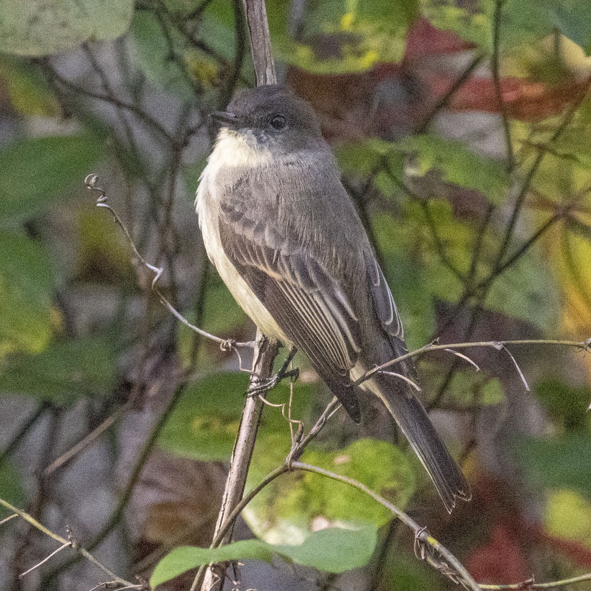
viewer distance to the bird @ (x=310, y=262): 40.1 cm
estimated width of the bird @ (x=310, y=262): 5.1 cm
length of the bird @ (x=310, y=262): 16.4 cm
